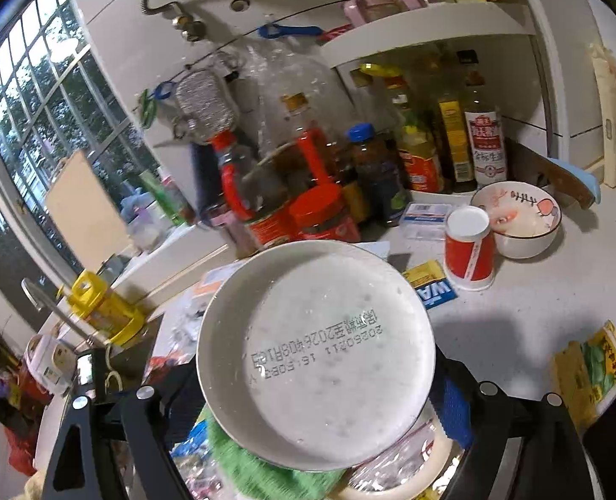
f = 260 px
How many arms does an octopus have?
An octopus has eight arms.

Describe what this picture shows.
A gripper holds a white round container with printing on its end above a cluttered kitchen counter with bottles, a bowl, packets and a sink by a window.

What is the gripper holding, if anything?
It is holding a white round cup or tub, with its printed flat end facing the camera.

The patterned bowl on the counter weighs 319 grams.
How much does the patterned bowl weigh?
319 grams

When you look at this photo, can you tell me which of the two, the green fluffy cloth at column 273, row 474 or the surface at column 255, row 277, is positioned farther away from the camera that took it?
green fluffy cloth at column 273, row 474

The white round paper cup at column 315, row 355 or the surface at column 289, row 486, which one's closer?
white round paper cup at column 315, row 355

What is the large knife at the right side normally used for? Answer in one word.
Cutting

